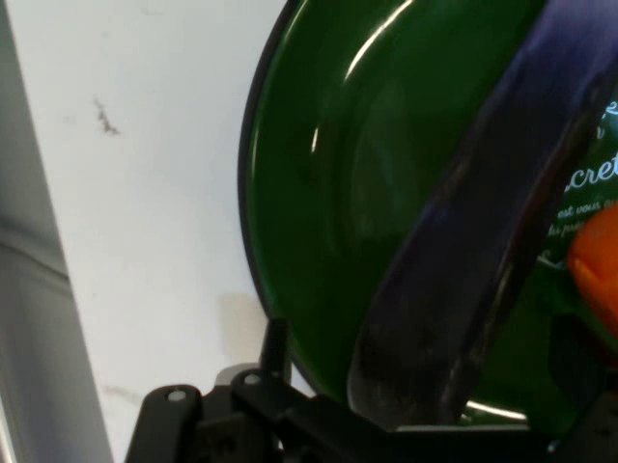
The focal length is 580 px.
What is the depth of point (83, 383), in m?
0.572
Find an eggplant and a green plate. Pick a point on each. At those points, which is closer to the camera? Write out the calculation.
Eggplant: pixel (442, 301), depth ≈ 18.7 cm
Green plate: pixel (370, 89), depth ≈ 22.2 cm
Compare the depths: 18.7 < 22.2
Closer to the camera: eggplant
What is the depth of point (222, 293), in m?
0.258
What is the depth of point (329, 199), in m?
0.230
